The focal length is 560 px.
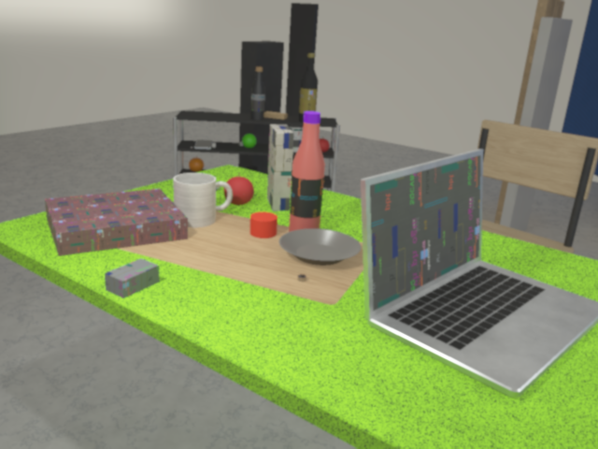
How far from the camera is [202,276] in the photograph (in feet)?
2.918

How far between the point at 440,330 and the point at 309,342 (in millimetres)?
177

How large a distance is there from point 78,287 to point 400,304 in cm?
48.6

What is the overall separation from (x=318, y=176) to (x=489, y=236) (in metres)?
0.378

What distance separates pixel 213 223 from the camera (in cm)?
110.9

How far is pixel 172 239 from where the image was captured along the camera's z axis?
3.319ft

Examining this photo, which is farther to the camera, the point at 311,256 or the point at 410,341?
the point at 311,256

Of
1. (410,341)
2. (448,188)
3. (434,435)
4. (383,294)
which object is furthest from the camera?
(448,188)

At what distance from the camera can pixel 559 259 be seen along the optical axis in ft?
3.440

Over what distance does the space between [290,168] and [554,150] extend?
126.4 cm

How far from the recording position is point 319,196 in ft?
3.443

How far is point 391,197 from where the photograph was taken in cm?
77.4

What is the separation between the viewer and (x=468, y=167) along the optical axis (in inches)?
36.13

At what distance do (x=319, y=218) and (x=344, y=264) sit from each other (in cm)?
13.5

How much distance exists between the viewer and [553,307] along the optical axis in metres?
0.843

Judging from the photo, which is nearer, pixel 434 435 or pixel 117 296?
pixel 434 435

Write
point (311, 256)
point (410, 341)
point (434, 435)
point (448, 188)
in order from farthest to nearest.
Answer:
point (311, 256)
point (448, 188)
point (410, 341)
point (434, 435)

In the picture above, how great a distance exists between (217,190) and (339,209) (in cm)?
28.9

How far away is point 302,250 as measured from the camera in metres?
1.002

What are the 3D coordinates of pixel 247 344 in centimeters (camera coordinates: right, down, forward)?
(-6.6, 15.3, 71.7)

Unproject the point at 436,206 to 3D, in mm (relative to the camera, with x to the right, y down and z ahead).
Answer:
(209, -28, 863)

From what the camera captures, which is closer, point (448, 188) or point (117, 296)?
point (117, 296)

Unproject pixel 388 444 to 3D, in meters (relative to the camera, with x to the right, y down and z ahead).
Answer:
(0.090, 0.222, 0.571)
